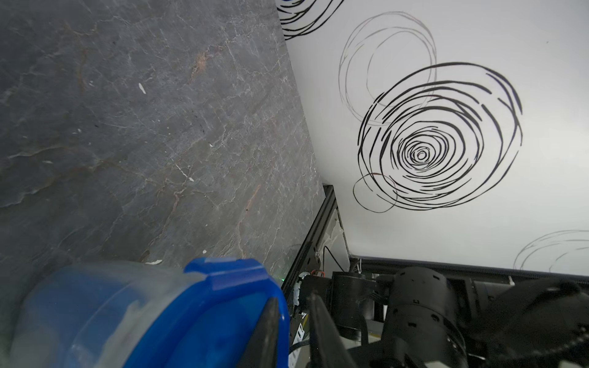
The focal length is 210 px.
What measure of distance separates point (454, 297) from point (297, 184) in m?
0.304

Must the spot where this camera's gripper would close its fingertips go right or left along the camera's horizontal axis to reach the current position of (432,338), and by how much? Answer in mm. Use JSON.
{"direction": "right", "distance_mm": 97}

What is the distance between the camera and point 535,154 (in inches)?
15.77

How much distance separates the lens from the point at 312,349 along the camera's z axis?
0.083 metres

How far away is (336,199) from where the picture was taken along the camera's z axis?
2.067 feet

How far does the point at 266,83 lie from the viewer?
1.182 ft

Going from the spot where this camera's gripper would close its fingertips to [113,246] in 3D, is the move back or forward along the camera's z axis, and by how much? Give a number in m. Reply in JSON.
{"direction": "forward", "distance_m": 0.069}

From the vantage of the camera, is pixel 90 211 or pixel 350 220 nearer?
pixel 90 211

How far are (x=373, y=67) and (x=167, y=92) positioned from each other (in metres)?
0.407

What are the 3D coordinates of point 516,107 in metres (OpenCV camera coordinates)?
(0.415, -0.137, 0.380)

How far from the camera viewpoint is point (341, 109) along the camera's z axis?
504 millimetres

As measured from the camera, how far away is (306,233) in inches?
17.99

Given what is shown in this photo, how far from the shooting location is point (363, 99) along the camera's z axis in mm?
474

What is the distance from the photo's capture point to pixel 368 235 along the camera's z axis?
2.145 feet

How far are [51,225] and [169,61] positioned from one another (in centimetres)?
16.8

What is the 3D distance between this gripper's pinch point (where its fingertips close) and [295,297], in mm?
307

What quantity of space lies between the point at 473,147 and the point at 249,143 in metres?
0.465

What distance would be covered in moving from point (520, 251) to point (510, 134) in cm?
29.1

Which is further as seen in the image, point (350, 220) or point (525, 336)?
point (350, 220)

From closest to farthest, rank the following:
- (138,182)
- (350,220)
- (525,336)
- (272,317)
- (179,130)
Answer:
(272,317) → (525,336) → (138,182) → (179,130) → (350,220)

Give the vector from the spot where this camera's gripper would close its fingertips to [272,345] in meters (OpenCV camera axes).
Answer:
(-0.007, -0.003, -0.030)

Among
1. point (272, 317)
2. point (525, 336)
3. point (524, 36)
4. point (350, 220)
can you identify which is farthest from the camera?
point (350, 220)

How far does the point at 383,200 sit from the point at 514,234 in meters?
0.294

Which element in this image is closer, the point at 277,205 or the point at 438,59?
the point at 277,205

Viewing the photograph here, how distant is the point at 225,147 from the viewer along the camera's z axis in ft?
0.888

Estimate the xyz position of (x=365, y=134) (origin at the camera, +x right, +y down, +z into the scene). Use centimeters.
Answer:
(18.1, -12.1, 50.9)

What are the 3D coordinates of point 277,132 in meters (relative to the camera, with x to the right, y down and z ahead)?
(-0.029, -0.093, 0.382)
